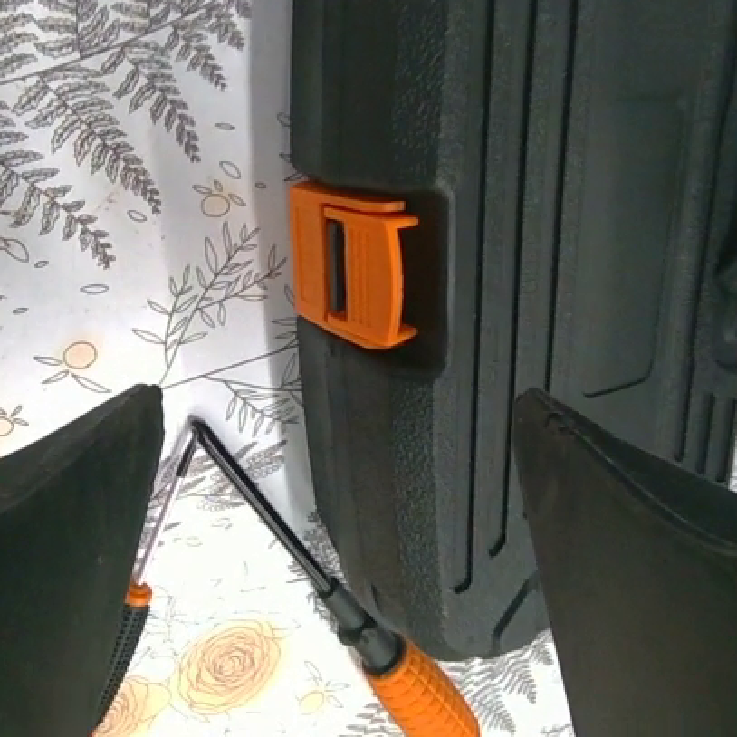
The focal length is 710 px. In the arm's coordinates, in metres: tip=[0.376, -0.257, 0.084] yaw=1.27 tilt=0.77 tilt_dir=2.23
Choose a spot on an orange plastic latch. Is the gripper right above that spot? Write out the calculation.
Orange plastic latch: pixel (366, 270)
Going straight down, the gripper lands at: (220, 318)
Gap right in the picture ≈ 0.017 m
Gap up in the picture ≈ 0.023 m
Picture right, in the arm's axes = (cos(yaw), sin(yaw)) = (cos(1.27), sin(1.27)) = (0.296, 0.955)
Picture up, in the arm's axes = (-sin(yaw), cos(yaw)) = (-0.955, 0.296)
Move = gap right × picture right + gap up × picture up = 0.017 × (0.296, 0.955) + 0.023 × (-0.955, 0.296) = (-0.017, 0.023) m
Target = tip + move = (0.376, -0.257) + (-0.017, 0.023) = (0.359, -0.234) m
Distance to move = √((-0.017)² + 0.023²) = 0.029 m
Lined up (within 0.02 m)? 0.029 ≥ 0.02, so no
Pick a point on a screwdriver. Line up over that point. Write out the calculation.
Screwdriver: pixel (410, 683)
Going straight down, the gripper lands at: (220, 318)
Gap right in the picture ≈ 0.058 m
Gap up in the picture ≈ -0.143 m
Picture right, in the arm's axes = (cos(yaw), sin(yaw)) = (cos(1.27), sin(1.27)) = (0.296, 0.955)
Picture up, in the arm's axes = (-sin(yaw), cos(yaw)) = (-0.955, 0.296)
Move = gap right × picture right + gap up × picture up = 0.058 × (0.296, 0.955) + (-0.143) × (-0.955, 0.296) = (0.154, 0.013) m
Target = tip + move = (0.376, -0.257) + (0.154, 0.013) = (0.530, -0.244) m
Distance to move = √(0.154² + 0.013²) = 0.155 m
Already lined up (within 0.02 m)? 0.155 ≥ 0.02, so no
